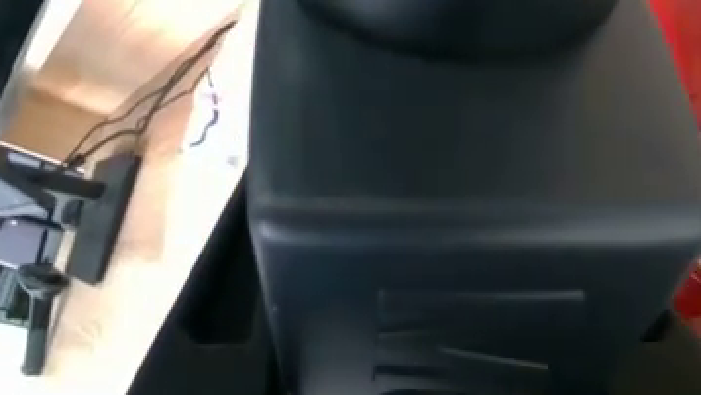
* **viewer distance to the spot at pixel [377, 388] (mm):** 73
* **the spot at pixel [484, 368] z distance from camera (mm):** 69
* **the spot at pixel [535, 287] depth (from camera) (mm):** 56
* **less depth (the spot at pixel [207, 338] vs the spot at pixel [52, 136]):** spot at pixel [207, 338]
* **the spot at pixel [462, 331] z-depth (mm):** 62
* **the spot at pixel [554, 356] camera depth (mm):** 66
